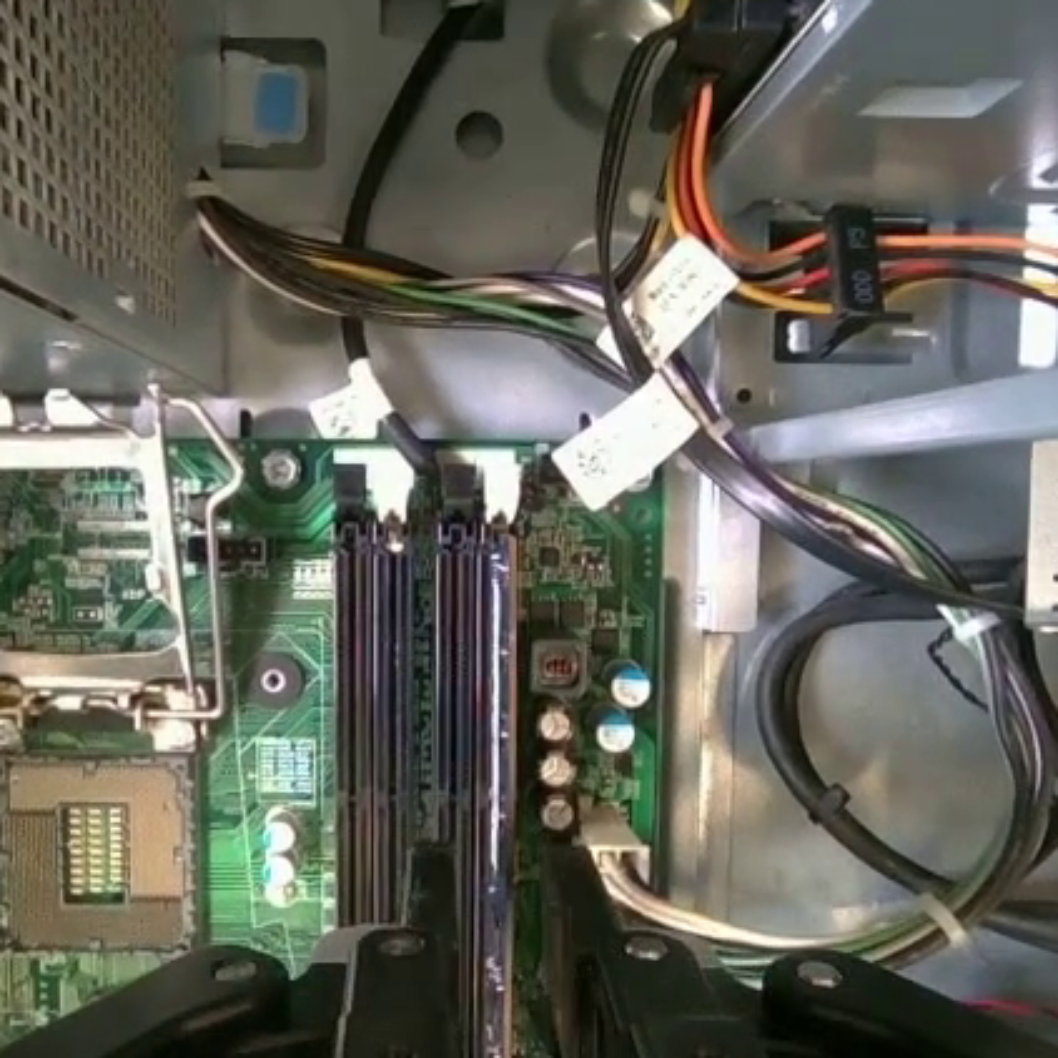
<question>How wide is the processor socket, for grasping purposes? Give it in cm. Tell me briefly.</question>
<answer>Looks like 3.9 centimetres.</answer>
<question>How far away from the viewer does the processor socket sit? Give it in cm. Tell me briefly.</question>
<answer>20.7 centimetres or so.</answer>
